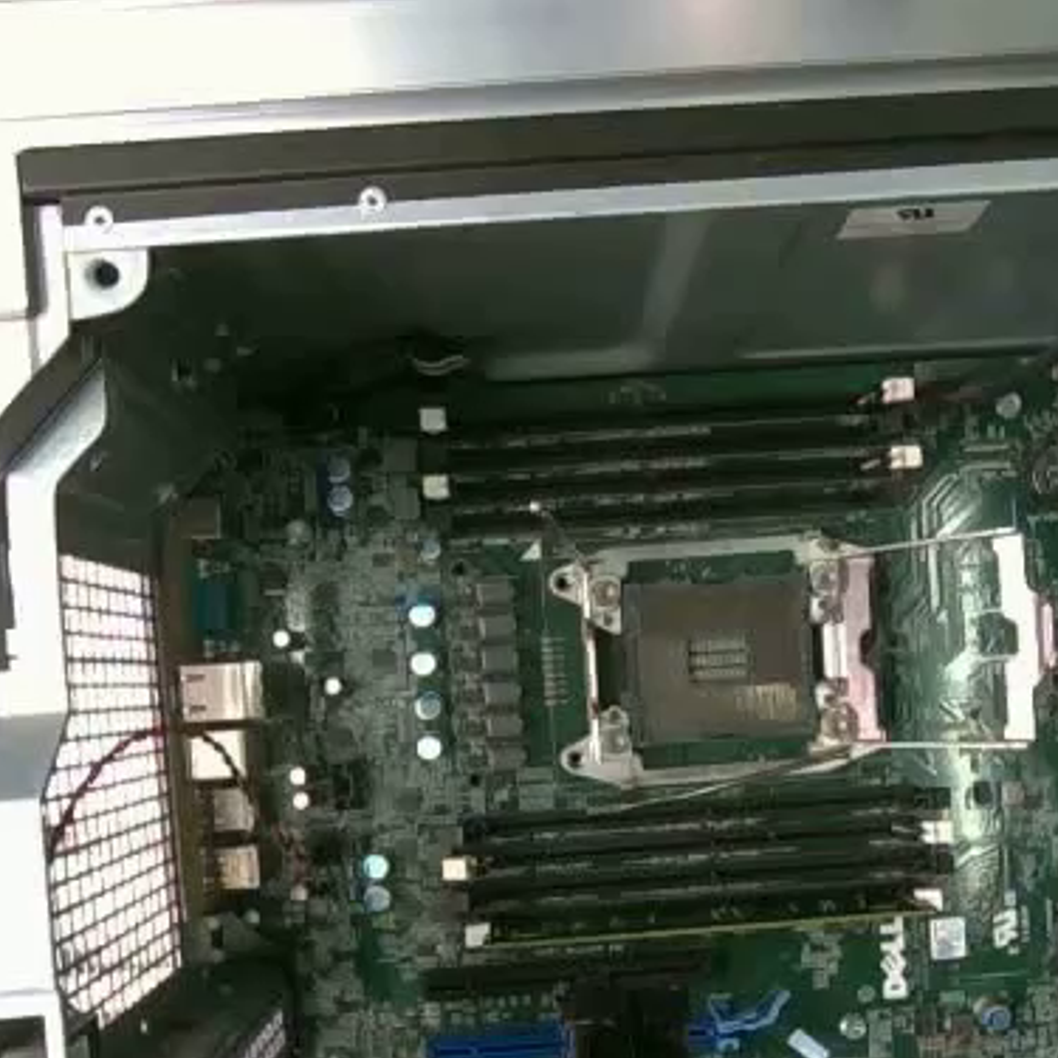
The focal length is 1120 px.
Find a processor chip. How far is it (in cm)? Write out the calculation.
Location: (718, 653)
Opposite edges: (625, 667), (810, 652)
Size in the image = √((810 - 625)² + (667 - 652)²) = 186 px
Physical size ≈ 5.9 cm
Distance = focal length × physical size / size in the image = 1120 × 5.9 / 186 = 35.5 cm
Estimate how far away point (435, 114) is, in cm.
20.1
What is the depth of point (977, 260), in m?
0.272
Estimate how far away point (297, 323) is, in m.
0.281
